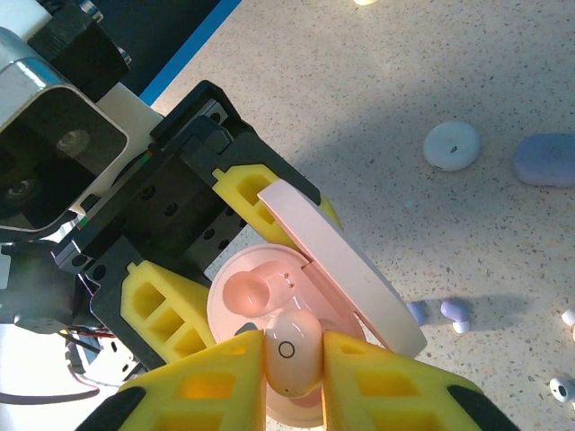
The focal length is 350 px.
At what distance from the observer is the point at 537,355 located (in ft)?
0.855

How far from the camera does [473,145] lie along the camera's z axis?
318mm

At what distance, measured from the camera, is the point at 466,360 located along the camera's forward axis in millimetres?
279

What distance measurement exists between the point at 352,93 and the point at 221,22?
12.65 inches

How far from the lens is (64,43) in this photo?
8.8 centimetres

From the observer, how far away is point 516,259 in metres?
0.288

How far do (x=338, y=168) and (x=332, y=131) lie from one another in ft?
0.166

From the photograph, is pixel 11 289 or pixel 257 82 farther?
pixel 257 82

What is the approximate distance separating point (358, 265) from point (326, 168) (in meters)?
0.322

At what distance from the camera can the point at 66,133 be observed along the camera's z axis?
0.293 feet

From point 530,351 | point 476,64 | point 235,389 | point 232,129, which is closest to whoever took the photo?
point 235,389

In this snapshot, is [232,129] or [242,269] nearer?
[242,269]

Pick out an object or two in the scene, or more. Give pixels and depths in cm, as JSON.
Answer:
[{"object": "pink earbud", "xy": [288, 350], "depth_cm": 8.3}, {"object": "case", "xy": [247, 296], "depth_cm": 11.9}]

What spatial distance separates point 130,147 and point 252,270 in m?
0.071

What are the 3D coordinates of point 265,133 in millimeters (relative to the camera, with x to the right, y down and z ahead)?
(-30, -112, 458)

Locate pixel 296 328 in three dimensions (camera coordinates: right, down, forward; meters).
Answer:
(0.002, 0.026, 0.084)

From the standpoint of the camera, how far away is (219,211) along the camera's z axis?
0.553ft

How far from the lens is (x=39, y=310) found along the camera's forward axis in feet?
1.130
